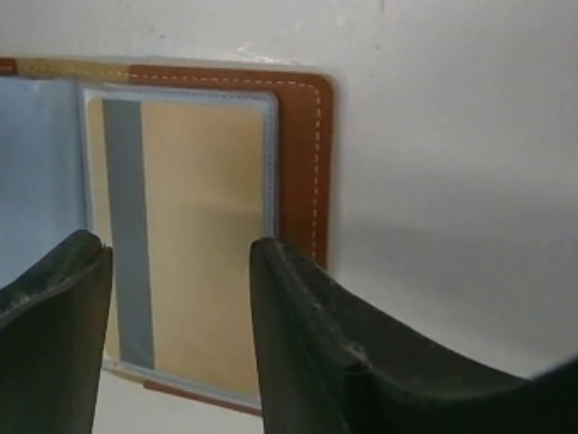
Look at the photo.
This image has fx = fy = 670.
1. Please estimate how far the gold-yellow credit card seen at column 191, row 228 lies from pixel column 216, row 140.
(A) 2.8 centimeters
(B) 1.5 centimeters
A
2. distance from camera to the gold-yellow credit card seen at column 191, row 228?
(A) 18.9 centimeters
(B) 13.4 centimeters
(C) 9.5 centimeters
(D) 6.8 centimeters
A
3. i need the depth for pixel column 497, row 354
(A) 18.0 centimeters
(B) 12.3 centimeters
A
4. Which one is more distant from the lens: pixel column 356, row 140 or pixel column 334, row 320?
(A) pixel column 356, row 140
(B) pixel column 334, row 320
A
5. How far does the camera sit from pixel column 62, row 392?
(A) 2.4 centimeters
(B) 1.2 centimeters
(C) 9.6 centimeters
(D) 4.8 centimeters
C
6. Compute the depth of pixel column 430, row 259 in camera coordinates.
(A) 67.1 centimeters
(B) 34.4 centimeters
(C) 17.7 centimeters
C
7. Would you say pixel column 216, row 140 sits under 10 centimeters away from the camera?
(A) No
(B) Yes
A
